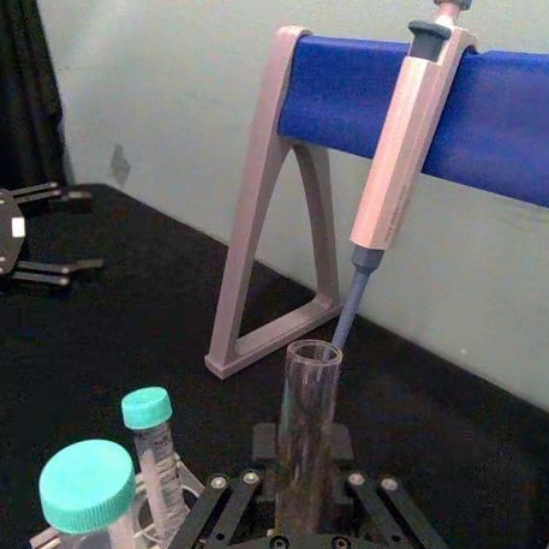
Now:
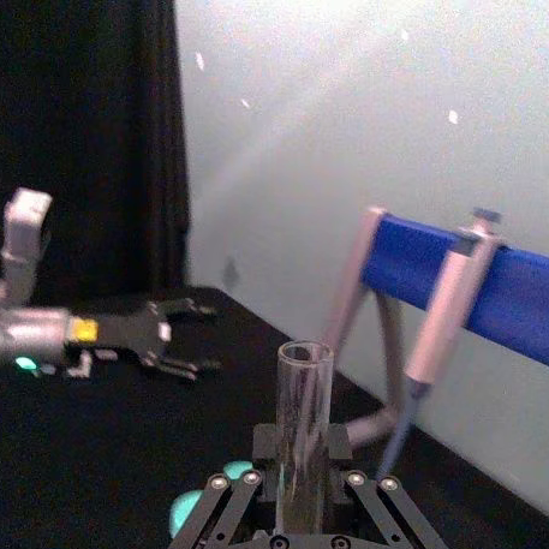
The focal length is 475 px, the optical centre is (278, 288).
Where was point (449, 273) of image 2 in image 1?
[408, 89]
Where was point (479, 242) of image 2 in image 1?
[447, 37]
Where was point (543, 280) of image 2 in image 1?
[532, 87]
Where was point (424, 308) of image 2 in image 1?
[370, 151]
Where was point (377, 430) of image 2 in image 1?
[310, 321]
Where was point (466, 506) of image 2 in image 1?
[416, 389]
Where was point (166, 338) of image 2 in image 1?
[21, 235]
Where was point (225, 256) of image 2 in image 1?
[110, 143]
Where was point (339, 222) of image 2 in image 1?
[242, 77]
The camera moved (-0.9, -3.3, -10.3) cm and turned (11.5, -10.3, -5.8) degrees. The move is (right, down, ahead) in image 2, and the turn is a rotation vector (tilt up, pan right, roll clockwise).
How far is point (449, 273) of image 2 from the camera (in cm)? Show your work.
Match in image 1: (408, 89)
Lens distortion: small
Without the rotation = (408, 89) rotated by (-11.5, 10.3, 5.8) degrees = (510, 202)
Disparity in y = 202 - 273 = -71 px
Pixels from centre = 202 - 288 = -86 px
Depth = (focal length × move down - pixels from centre × move ahead) / disparity = (475 × (-3.3) - (-86) × (-10.3)) / (-71) = (-1567.5 - 885.8) / (-71) = -2453.3 / (-71) = 34.6 cm
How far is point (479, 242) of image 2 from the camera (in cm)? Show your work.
Match in image 1: (447, 37)
Lens distortion: small
Without the rotation = (447, 37) rotated by (-11.5, 10.3, 5.8) degrees = (553, 155)
Disparity in y = 155 - 242 = -87 px
Pixels from centre = 155 - 288 = -133 px
Depth = (focal length × move down - pixels from centre × move ahead) / disparity = (475 × (-3.3) - (-133) × (-10.3)) / (-87) = (-1567.5 - 1369.9) / (-87) = -2937.4 / (-87) = 33.8 cm
